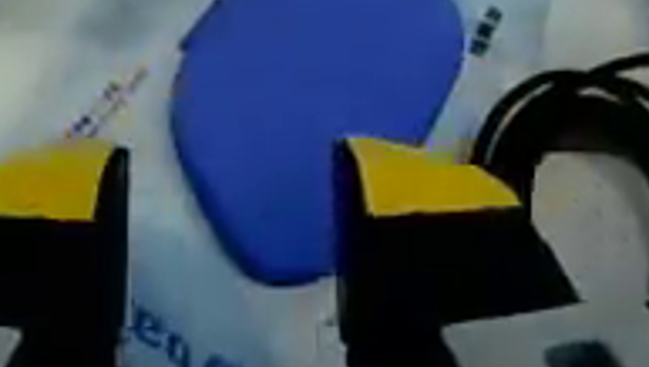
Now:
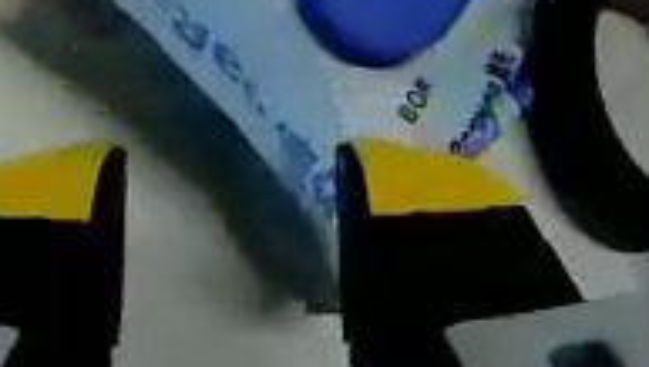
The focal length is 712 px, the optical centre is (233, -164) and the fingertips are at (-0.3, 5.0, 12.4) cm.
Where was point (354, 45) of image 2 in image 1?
[275, 267]
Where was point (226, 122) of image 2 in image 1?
out of view
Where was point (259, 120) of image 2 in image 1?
out of view
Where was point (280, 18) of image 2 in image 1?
[199, 258]
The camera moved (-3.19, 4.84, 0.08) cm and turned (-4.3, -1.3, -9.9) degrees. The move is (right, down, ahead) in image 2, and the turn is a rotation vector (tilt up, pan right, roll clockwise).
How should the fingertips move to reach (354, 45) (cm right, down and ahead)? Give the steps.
Match in image 1: (275, 267)
Lens distortion: too large to triangulate
Estimated depth: about 15.9 cm
Right of the camera: about 2.8 cm
Down from the camera: about 4.8 cm
Offset = (right, down, depth) - fingertips = (2.8, 4.8, 15.9) - (-0.3, 5.0, 12.4) = (3.1, -0.2, 3.5) cm
Between the fingers? no
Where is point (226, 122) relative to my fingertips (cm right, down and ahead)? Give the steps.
Match in image 1: out of view, so can't triangulate
Estimated depth: about 13.6 cm
Right of the camera: about -0.1 cm
Down from the camera: about 5.8 cm
Offset = (right, down, depth) - fingertips = (-0.1, 5.8, 13.6) - (-0.3, 5.0, 12.4) = (0.2, 0.8, 1.2) cm
Between the fingers? maybe
